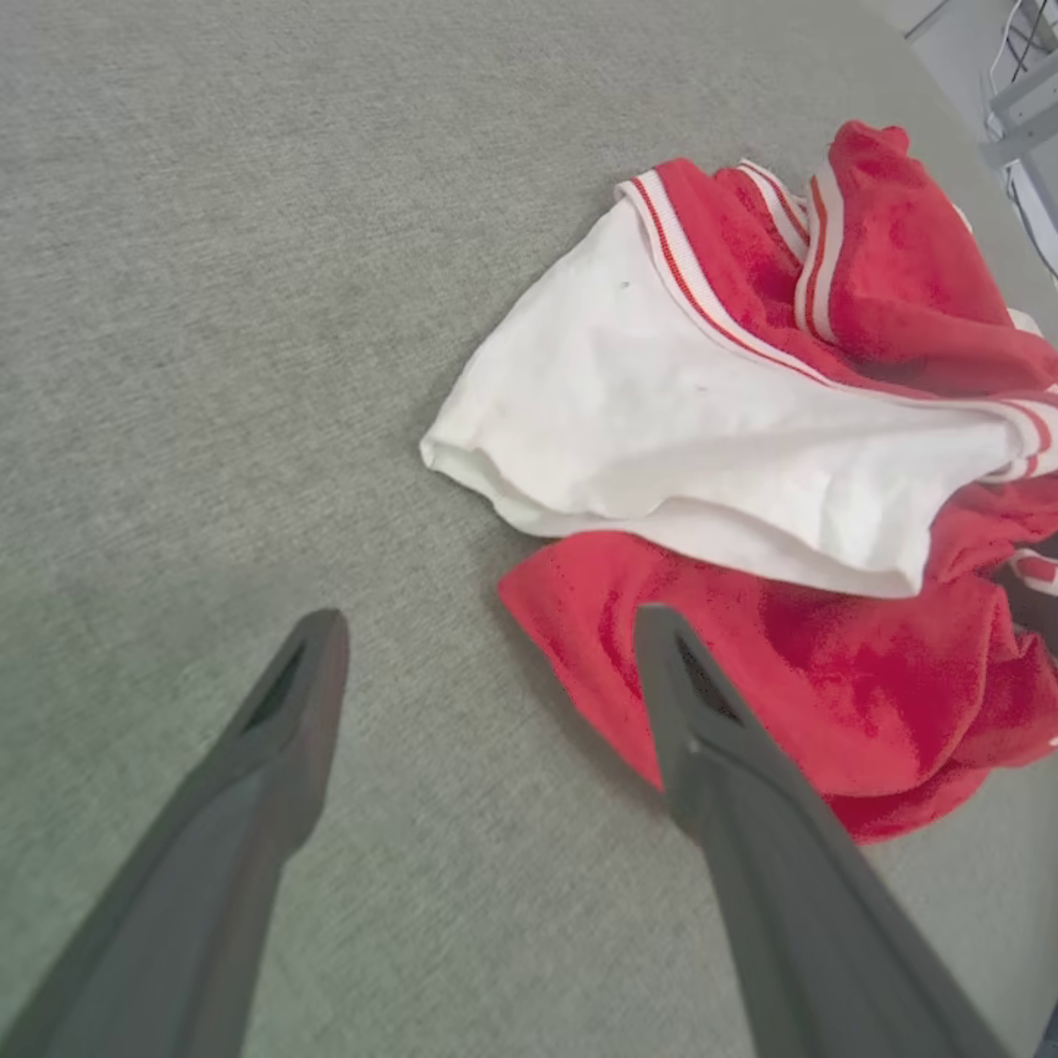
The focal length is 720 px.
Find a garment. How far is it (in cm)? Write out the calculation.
Location: (763, 409)
Edges: (601, 221), (985, 772)
Size in the image = sqrt((985 - 601)^2 + (772 - 221)^2) = 672 px
True size: about 20.0 cm
Depth = focal length * true size / size in the image = 720 * 20.0 / 672 = 21.4 cm
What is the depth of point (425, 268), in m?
0.20
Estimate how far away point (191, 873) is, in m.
0.07
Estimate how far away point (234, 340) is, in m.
0.16
